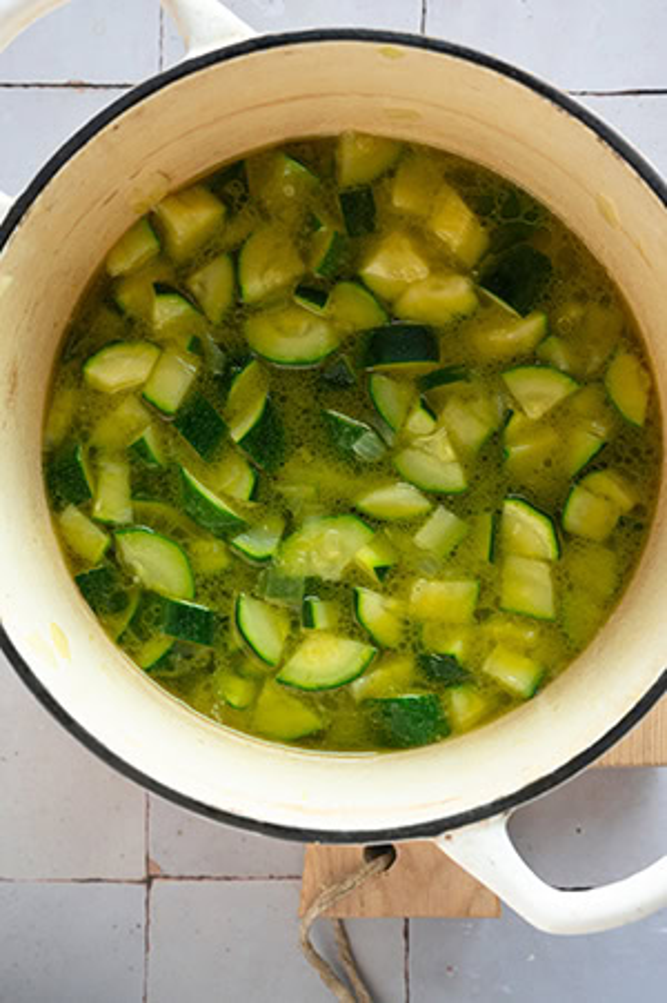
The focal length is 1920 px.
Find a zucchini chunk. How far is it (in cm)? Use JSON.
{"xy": [325, 661], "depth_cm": 70.3}
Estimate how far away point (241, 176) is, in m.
0.717
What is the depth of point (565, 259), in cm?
71.1
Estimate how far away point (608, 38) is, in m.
0.799
